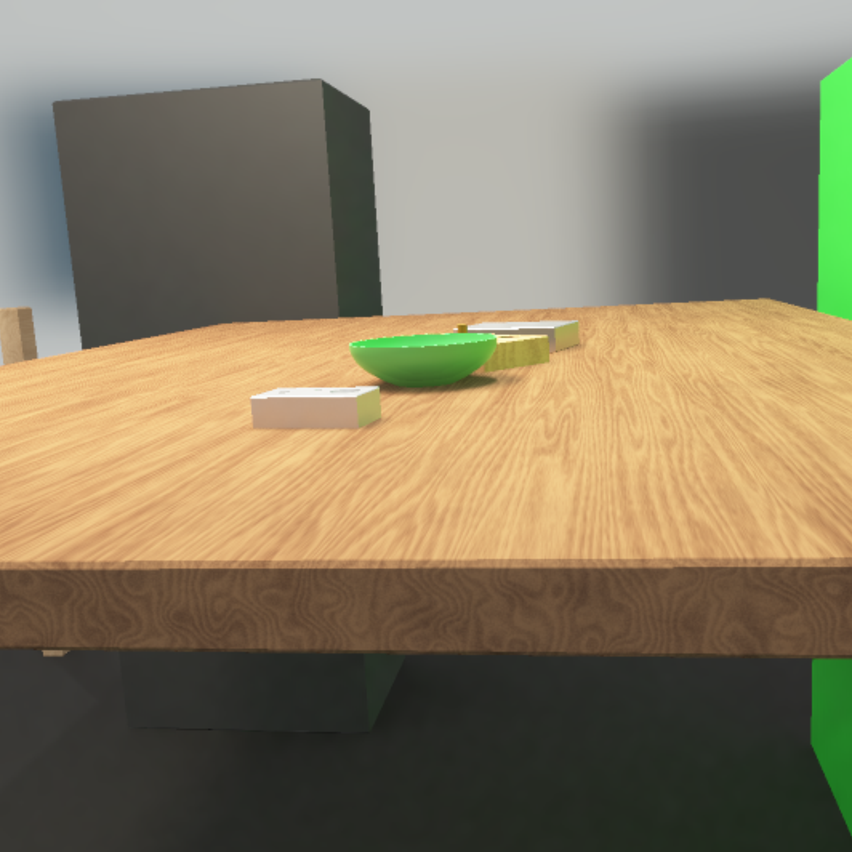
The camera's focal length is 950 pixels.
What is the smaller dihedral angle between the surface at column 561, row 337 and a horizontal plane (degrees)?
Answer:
90
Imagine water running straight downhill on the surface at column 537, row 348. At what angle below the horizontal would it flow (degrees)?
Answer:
90
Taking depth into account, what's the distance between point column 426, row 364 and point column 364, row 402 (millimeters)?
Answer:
126
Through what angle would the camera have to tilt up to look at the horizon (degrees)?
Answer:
10
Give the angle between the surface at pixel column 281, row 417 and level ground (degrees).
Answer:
90
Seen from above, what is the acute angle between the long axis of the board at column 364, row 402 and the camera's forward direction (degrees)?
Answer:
71
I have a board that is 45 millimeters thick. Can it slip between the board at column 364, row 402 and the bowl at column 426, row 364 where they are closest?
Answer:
Yes
